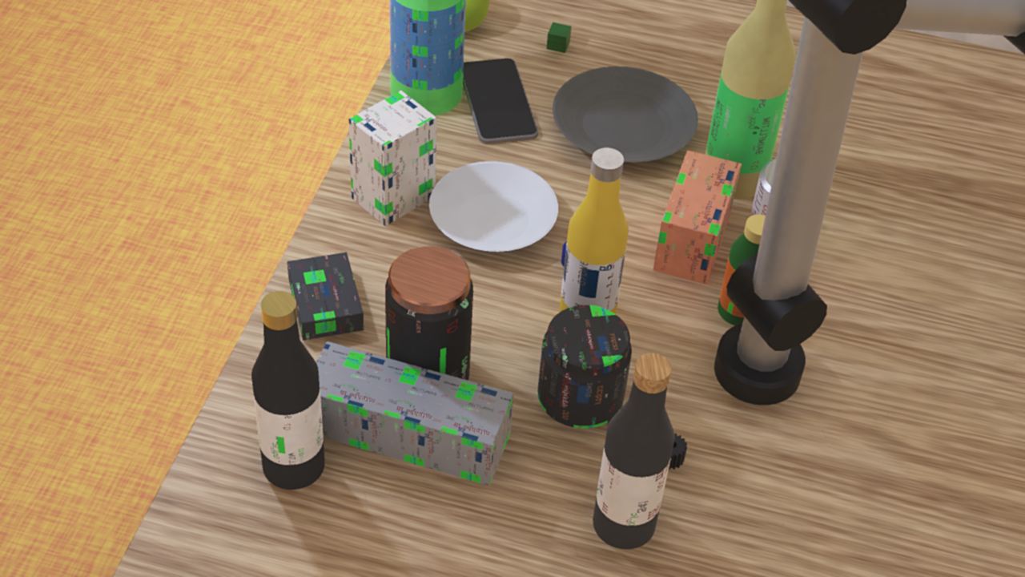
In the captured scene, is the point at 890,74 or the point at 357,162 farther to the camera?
the point at 890,74

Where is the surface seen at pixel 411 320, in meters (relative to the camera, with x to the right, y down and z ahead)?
(-0.095, 0.031, 1.406)

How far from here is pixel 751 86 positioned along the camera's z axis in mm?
1609

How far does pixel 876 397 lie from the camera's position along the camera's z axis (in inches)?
60.57

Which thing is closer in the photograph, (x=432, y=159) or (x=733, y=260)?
(x=733, y=260)

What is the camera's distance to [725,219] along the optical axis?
1.647 metres

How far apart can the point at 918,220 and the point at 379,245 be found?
61.9 cm

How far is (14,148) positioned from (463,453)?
1.635 metres

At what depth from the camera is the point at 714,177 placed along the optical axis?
1639 mm

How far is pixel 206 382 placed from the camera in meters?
2.391

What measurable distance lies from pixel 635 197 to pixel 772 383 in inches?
12.72

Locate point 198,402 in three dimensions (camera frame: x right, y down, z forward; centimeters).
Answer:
(-49.7, 18.1, 236.3)

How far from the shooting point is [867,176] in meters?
1.767

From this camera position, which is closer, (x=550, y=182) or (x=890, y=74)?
(x=550, y=182)

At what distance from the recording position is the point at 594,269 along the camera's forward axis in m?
1.490

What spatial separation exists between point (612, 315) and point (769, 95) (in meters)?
0.334

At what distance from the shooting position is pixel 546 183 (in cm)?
169.5
